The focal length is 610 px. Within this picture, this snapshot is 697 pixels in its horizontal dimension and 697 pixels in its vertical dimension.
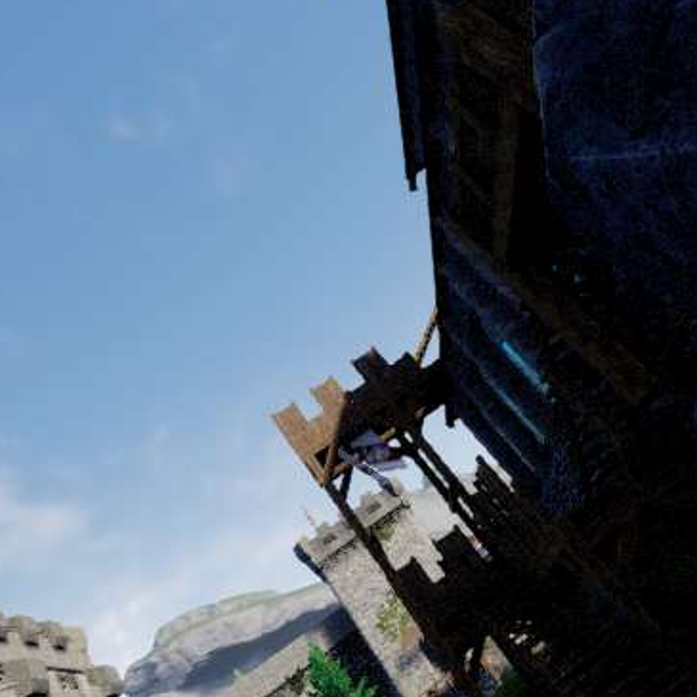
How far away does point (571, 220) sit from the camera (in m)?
3.65

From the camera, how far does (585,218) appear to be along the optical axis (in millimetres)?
3529

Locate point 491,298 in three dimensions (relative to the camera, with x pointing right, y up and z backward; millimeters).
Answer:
(4270, 1326, -18229)

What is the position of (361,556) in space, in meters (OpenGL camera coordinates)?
(1.35, -19.43, -54.18)

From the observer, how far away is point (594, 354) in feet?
26.4

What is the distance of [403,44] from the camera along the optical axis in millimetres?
20700

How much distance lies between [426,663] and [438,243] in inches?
1655

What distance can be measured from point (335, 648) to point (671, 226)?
57118mm

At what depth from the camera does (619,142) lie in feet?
9.64

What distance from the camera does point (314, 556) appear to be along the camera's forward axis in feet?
179

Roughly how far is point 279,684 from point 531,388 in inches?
1784

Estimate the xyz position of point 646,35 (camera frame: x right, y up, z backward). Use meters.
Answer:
(1.22, 1.24, -2.65)

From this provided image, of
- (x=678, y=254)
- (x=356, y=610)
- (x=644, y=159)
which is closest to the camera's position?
(x=644, y=159)

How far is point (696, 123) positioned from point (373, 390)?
2201 cm

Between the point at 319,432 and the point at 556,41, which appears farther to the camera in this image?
the point at 319,432

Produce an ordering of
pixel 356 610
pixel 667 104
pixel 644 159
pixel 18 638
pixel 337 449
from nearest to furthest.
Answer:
pixel 667 104 < pixel 644 159 < pixel 337 449 < pixel 18 638 < pixel 356 610

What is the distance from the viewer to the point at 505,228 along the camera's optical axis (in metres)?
8.41

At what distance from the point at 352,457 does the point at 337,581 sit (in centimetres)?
3405

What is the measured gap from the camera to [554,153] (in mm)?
3363

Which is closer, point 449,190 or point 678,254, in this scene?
point 678,254

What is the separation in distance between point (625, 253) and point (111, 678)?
4007cm

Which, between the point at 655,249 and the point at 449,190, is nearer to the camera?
the point at 655,249

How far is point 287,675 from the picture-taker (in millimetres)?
52024
